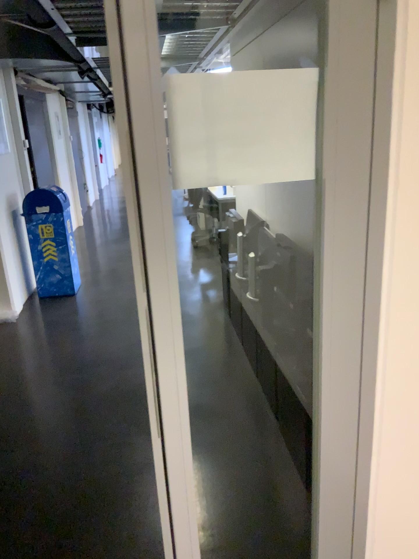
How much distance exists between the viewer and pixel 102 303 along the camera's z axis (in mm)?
4430

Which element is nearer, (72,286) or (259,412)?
(259,412)

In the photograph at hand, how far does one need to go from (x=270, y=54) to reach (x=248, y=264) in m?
1.42

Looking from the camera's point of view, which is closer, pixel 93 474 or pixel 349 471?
pixel 349 471

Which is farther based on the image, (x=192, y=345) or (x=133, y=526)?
(x=192, y=345)

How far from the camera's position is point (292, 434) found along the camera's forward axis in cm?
238

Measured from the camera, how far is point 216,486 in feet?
6.94

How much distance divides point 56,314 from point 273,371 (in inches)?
90.0

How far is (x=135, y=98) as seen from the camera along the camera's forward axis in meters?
0.84

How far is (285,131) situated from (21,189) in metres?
4.25

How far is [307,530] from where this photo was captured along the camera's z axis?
1.89 metres

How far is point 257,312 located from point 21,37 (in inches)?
117

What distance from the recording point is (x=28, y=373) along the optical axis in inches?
127

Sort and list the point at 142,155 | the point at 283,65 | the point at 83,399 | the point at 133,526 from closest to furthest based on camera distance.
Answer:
the point at 142,155 < the point at 133,526 < the point at 283,65 < the point at 83,399

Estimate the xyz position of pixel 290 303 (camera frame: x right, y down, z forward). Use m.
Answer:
(0.43, 0.16, 2.45)

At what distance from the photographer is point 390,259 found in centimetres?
99

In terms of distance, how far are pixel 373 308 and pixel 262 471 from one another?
144 cm

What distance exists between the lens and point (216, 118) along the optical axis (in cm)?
92

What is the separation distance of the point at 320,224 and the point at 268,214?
2238 millimetres

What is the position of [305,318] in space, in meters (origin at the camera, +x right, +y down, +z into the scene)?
(0.48, 0.22, 2.31)

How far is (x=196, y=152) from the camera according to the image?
93cm

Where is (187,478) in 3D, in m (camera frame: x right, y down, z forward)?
(-0.05, 0.48, 1.10)

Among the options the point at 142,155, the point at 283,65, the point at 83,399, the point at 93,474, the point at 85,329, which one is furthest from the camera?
the point at 85,329
